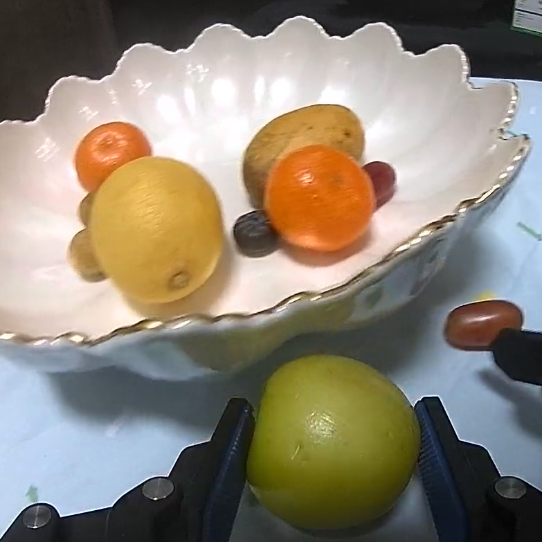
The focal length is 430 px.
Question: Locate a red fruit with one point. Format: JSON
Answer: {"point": [484, 323]}

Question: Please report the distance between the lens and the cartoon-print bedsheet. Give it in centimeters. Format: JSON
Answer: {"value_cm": null}

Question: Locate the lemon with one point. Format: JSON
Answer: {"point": [158, 228]}

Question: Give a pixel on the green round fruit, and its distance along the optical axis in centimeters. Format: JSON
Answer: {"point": [335, 443], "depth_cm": 9.1}

